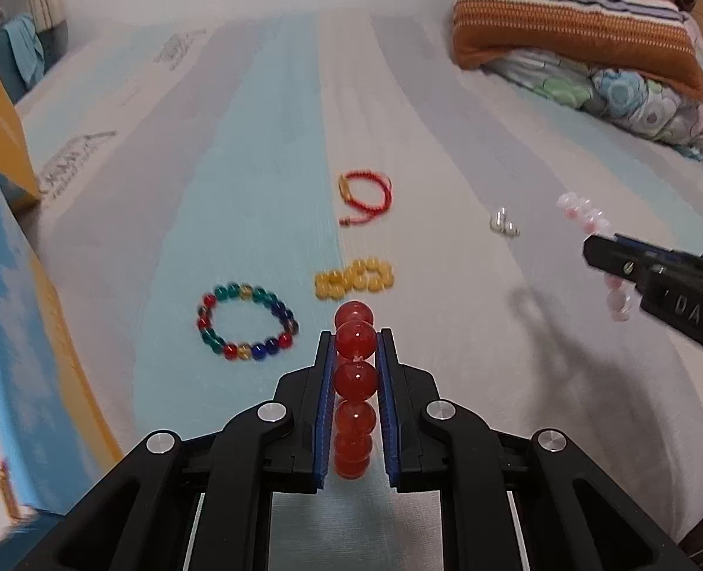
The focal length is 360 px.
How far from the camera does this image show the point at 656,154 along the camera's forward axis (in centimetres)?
54.5

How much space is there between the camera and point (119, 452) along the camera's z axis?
168mm

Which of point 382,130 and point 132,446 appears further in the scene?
point 382,130

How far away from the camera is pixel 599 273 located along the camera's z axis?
11.48 inches

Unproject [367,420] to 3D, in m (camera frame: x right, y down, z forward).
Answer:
(0.005, 0.046, 0.116)

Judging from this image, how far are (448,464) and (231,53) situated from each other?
897mm

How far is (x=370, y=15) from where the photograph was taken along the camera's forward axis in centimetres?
89.0

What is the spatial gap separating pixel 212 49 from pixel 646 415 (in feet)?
3.359

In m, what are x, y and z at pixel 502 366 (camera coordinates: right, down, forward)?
(0.103, 0.057, 0.229)

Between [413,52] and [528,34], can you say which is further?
[413,52]

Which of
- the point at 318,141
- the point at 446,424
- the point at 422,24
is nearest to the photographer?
the point at 446,424

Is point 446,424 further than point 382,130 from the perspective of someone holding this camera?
No

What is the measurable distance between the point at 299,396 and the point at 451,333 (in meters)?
0.175

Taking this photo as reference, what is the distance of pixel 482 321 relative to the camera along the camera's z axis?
0.824 feet

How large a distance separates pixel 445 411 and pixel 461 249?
237mm

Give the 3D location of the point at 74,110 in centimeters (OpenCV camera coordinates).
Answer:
(-56.4, -33.9, 50.4)

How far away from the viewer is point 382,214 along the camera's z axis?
320 millimetres

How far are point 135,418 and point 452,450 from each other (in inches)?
7.94

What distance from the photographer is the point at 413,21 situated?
89.3 cm

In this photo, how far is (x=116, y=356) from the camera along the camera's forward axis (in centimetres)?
20.9

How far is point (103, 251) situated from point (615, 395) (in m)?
0.440

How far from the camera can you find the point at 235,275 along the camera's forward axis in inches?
10.35

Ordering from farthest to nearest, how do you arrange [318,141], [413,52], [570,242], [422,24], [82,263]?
1. [422,24]
2. [413,52]
3. [318,141]
4. [570,242]
5. [82,263]
